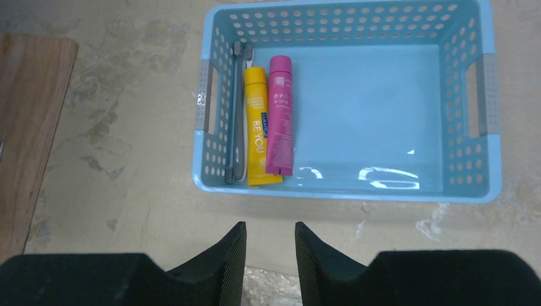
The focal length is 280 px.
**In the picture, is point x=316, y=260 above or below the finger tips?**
Point x=316, y=260 appears below the finger tips in the picture.

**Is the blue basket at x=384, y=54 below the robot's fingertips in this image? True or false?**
False.

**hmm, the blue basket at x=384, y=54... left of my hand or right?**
Right, that's it.

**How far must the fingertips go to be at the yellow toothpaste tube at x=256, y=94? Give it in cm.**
approx 23.2 cm

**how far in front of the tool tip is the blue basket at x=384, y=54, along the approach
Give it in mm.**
270 mm along the approach axis.

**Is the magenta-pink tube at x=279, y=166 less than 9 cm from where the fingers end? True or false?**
False

